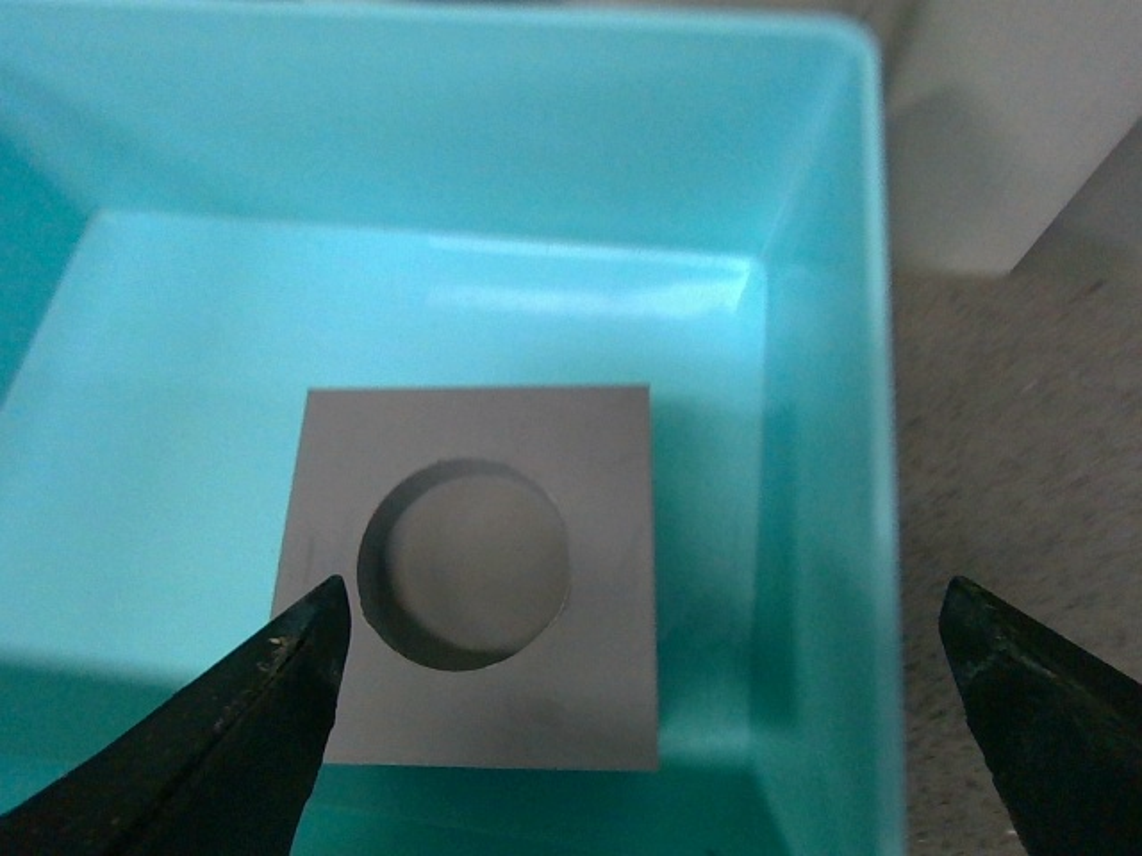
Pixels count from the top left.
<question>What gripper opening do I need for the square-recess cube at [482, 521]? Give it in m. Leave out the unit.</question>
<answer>0.088</answer>
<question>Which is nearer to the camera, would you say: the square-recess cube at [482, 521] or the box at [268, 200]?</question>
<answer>square-recess cube</answer>
